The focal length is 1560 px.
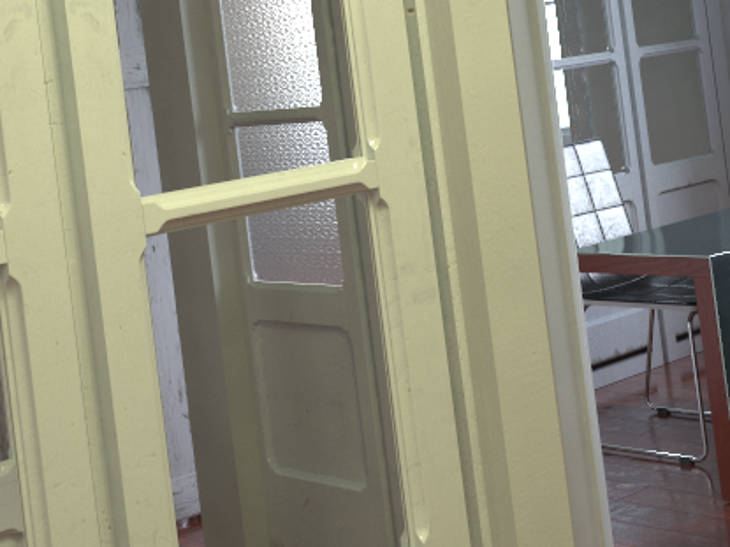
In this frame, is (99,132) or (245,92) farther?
(245,92)

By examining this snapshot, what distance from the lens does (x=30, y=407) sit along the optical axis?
4.94 feet

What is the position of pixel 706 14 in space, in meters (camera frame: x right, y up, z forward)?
(1.35, 1.03, 6.30)

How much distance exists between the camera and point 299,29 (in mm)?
3881

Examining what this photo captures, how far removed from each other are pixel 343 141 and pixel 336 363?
57cm

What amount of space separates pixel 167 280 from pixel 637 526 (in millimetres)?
1439

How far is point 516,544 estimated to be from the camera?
1.94 meters

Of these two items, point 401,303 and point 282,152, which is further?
point 282,152

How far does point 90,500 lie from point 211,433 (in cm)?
274

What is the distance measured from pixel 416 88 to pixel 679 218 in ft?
14.7

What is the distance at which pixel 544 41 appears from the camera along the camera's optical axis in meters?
3.35

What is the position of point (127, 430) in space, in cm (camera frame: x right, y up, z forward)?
(-24, -16, 158)

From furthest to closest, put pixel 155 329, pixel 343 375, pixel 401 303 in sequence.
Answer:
1. pixel 155 329
2. pixel 343 375
3. pixel 401 303

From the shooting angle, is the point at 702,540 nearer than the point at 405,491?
No

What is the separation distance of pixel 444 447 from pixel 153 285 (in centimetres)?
275

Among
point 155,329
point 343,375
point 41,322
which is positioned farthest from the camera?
point 155,329

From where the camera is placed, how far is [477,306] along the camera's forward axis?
190 centimetres

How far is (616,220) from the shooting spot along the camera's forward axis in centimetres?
529

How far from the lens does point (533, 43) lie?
131 inches

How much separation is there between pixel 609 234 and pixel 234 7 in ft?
5.73

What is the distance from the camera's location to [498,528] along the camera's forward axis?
6.40 ft

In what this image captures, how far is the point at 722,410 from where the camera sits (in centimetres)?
437

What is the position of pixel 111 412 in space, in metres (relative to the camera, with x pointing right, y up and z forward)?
(-0.25, -0.14, 1.57)
